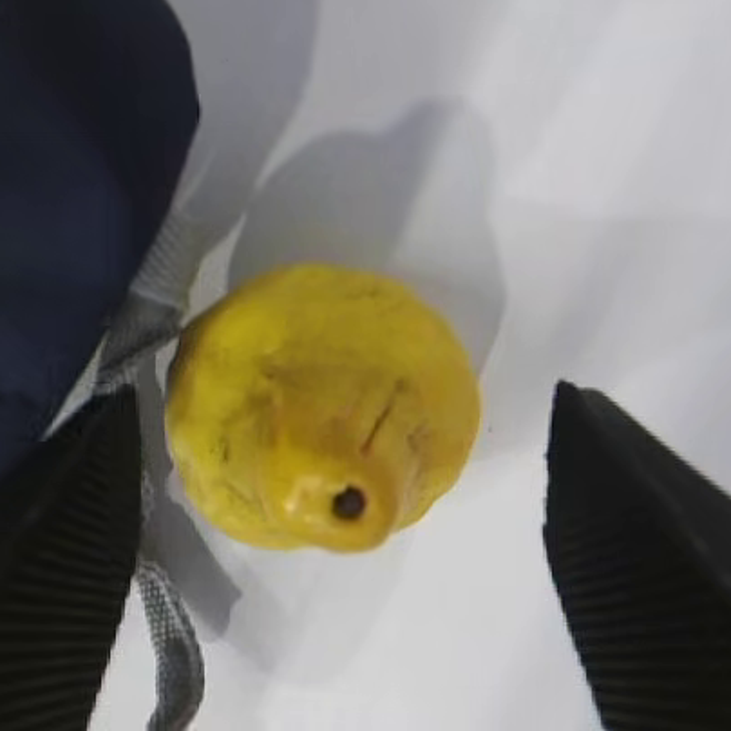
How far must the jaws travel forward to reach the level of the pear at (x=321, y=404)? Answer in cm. 6.5 centimetres.
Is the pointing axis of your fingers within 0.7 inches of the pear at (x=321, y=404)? Nope.
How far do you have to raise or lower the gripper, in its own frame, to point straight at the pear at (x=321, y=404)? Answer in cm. Down: 3.6 centimetres.
